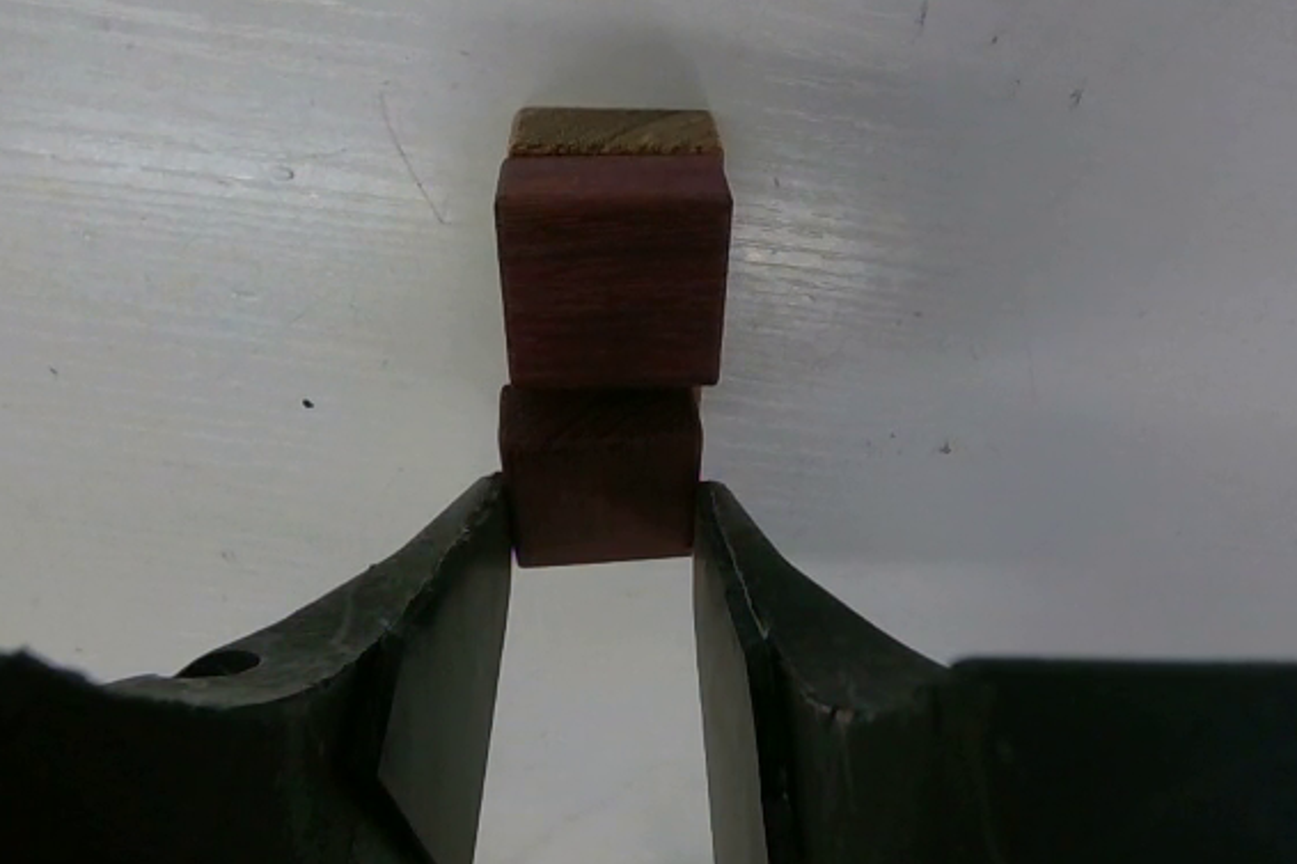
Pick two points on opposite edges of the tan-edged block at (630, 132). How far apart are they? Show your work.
True size ≈ 2.9 cm
Endpoints: (512, 132), (718, 132)
Size in pixels = 718 − 512 = 206 px
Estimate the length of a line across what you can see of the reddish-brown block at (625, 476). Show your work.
True size ≈ 2.9 cm
Endpoints: (502, 476), (697, 476)
Size in pixels = 697 − 502 = 195 px
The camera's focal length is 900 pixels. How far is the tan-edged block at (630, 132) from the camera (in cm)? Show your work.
Distance from the camera = focal length × true size / size in pixels = 900 × 2.9 / 206 = 12.7 cm
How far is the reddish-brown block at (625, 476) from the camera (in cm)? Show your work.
Distance from the camera = focal length × true size / size in pixels = 900 × 2.9 / 195 = 13.4 cm
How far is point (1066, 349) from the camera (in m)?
0.163
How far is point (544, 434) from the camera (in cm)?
13.2
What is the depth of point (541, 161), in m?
0.119
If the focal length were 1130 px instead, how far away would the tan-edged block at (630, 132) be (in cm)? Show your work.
Distance from the camera = focal length × true size / size in pixels = 1130 × 2.9 / 206 = 15.9 cm
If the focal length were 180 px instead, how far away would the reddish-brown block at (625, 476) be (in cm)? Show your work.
Distance from the camera = focal length × true size / size in pixels = 180 × 2.9 / 195 = 2.7 cm
